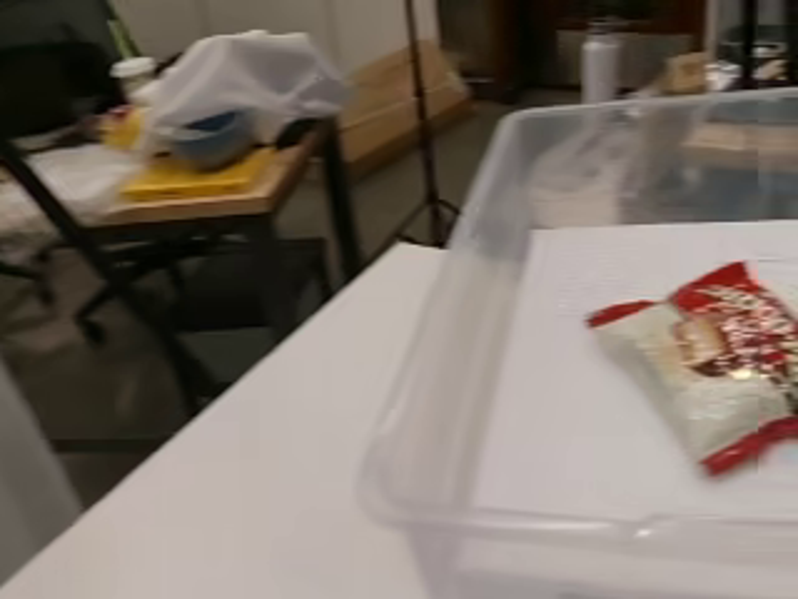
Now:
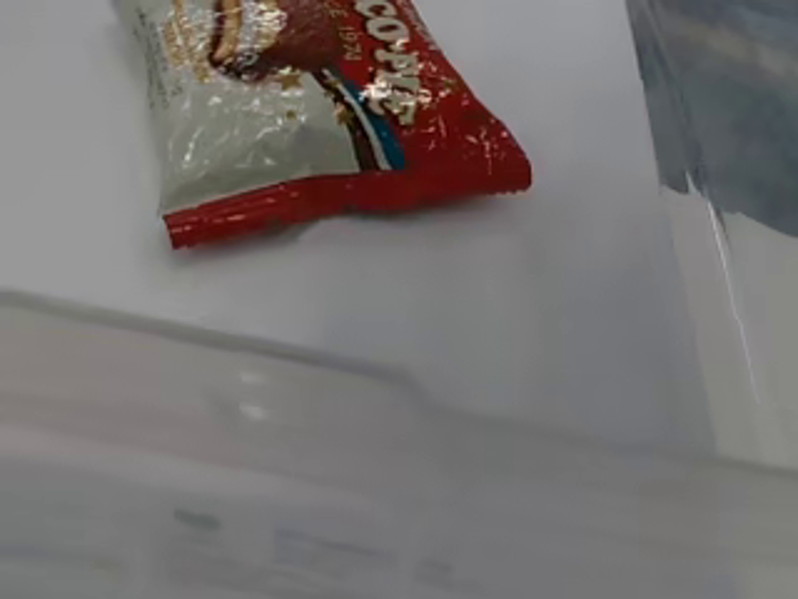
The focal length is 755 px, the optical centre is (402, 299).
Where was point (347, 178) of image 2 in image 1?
[787, 420]
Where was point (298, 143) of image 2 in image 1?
[760, 403]
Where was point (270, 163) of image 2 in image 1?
[749, 417]
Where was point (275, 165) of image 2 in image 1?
[752, 418]
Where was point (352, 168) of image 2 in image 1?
[788, 414]
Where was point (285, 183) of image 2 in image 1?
[758, 426]
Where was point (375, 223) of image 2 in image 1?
out of view
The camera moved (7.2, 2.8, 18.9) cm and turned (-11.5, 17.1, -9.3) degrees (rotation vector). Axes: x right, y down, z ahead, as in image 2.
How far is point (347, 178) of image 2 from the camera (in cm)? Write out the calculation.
Same point in image 1: (787, 420)
Lens distortion: small
Without the rotation = (787, 420) rotated by (11.5, -17.1, 9.3) degrees = (521, 300)
Parallax in x = 521 - 347 = 174 px
Pixels from centre = 521 - 402 = 119 px
Depth = (focal length · move right - pixels from centre · move ahead) / parallax = (755 · 7.2 - 119 · 18.9) / 174 = (5436 - 2249.1) / 174 = 3186.9 / 174 = 18.3 cm
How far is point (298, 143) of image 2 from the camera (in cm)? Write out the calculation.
Same point in image 1: (760, 403)
Lens distortion: small
Without the rotation = (760, 403) rotated by (11.5, -17.1, 9.3) degrees = (502, 282)
Parallax in x = 502 - 298 = 204 px
Pixels from centre = 502 - 402 = 100 px
Depth = (focal length · move right - pixels from centre · move ahead) / parallax = (755 · 7.2 - 100 · 18.9) / 204 = (5436 - 1890) / 204 = 3546 / 204 = 17.4 cm
